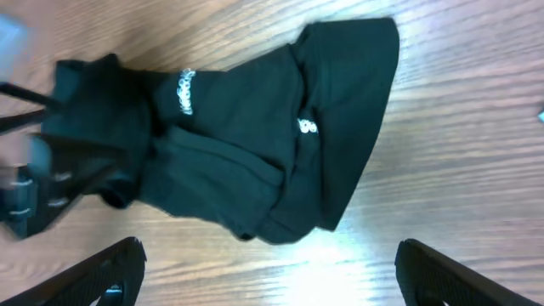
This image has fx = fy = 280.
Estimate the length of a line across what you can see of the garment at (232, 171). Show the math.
Physical span ≈ 16.5 cm
Edge pixels: (218, 71), (243, 239)
Span in pixels = √((243 - 218)² + (239 - 71)²) = 170 px
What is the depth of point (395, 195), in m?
0.258
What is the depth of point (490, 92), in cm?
22.1
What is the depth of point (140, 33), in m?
0.309
